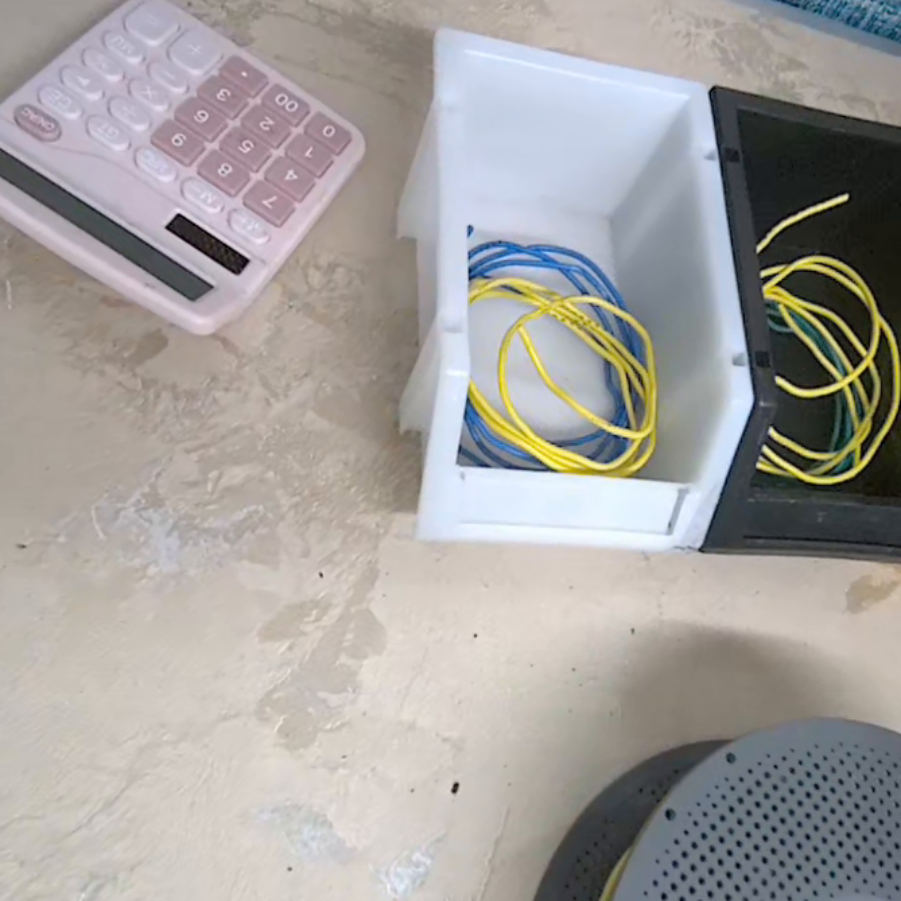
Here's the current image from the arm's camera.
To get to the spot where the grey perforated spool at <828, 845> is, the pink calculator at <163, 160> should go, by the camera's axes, 24.7 cm right, 24.0 cm down and 5.8 cm back.
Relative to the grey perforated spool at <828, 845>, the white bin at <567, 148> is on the left in the image.
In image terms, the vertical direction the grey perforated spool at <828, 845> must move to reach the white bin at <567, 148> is up.
